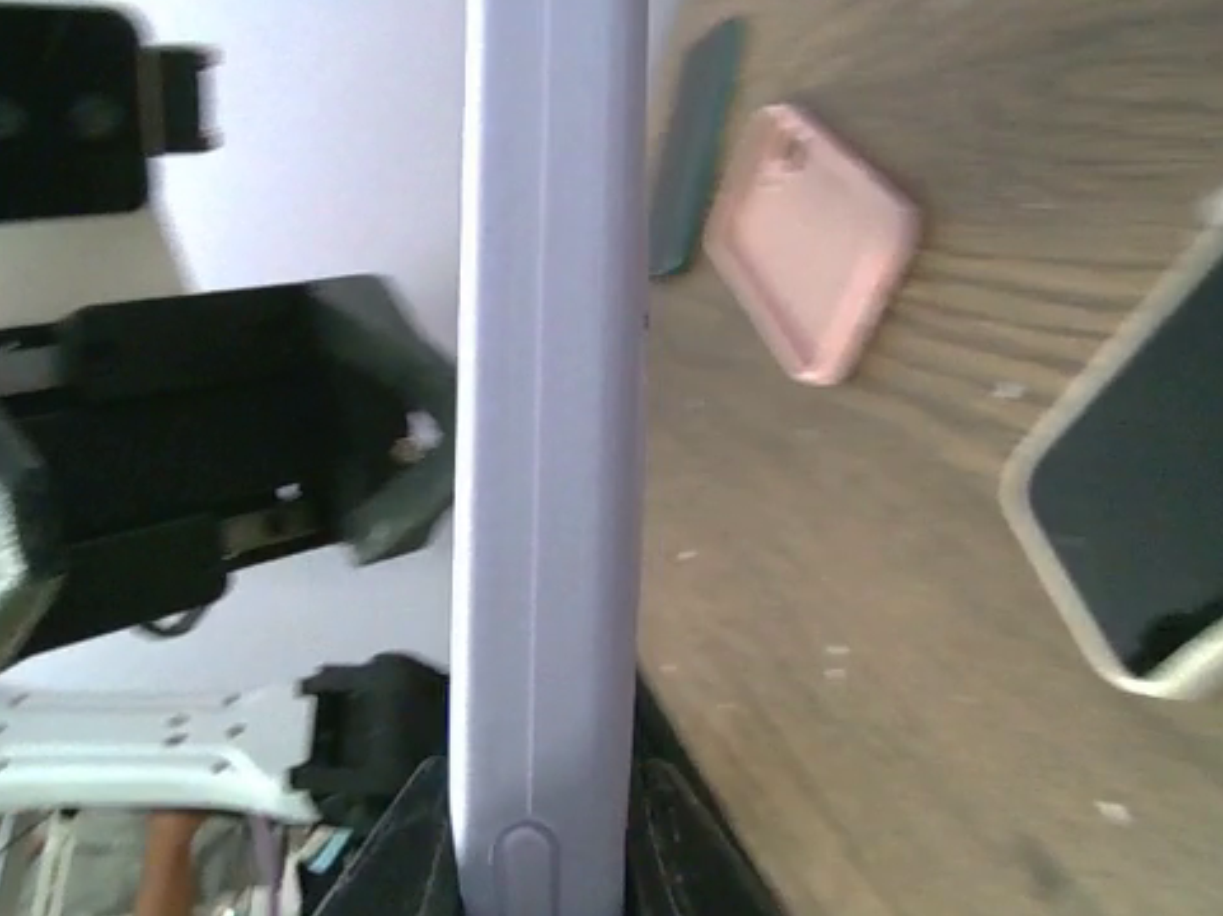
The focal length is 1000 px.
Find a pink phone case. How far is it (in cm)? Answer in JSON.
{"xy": [809, 235], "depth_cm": 42.3}
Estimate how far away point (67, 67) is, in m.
0.196
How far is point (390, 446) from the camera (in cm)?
20.9
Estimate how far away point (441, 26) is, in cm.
70.3
